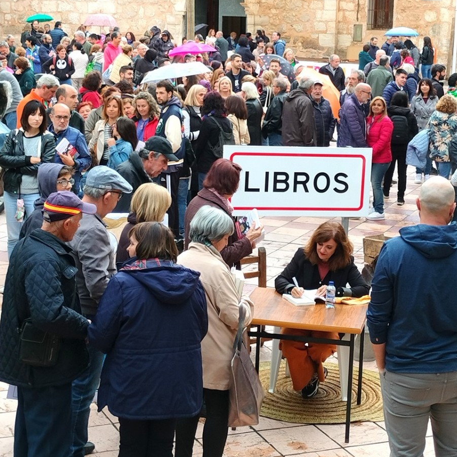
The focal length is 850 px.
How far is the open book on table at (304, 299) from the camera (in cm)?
529.3
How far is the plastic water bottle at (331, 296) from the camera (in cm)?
527.3
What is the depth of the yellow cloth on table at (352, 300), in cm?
535.2
